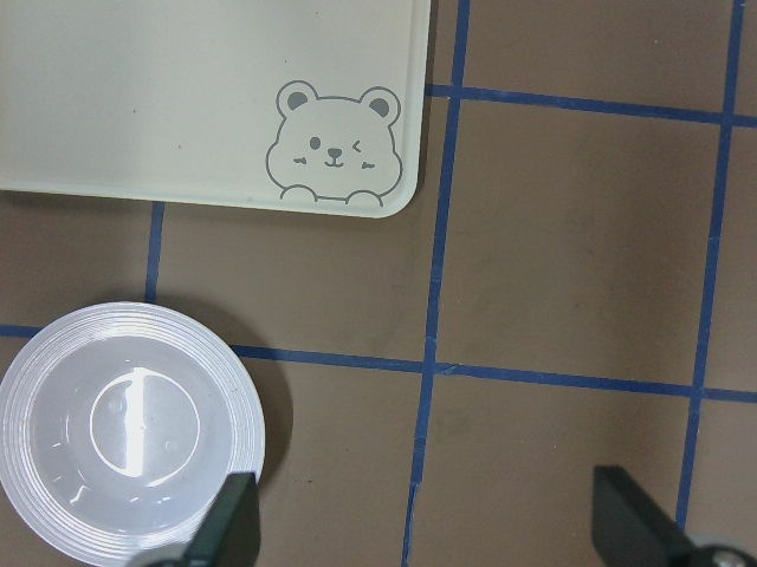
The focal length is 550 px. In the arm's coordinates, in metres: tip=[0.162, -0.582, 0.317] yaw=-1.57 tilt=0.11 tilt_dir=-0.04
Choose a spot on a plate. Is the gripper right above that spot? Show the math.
Plate: at (130, 408)
Going straight down, the gripper lands at: (395, 357)
Gap right in the image: about -0.229 m
Gap up in the image: about -0.038 m
Image right, in the arm's axes = (cos(yaw), sin(yaw)) = (cos(-1.57), sin(-1.57)) = (0.001, -1.000)
Image up, in the arm's axes = (-sin(yaw), cos(yaw)) = (1.000, 0.001)
Move = gap right * image right + gap up * image up = -0.229 * (0.001, -1.000) + (-0.038) * (1.000, 0.001) = (-0.038, 0.229) m
Goal = tip + move = (0.162, -0.582) + (-0.038, 0.229) = (0.124, -0.353) m
Distance to move = sqrt((-0.038)^2 + 0.229^2) = 0.232 m
Lined up (within 0.02 m)? 0.232 >= 0.02, so no
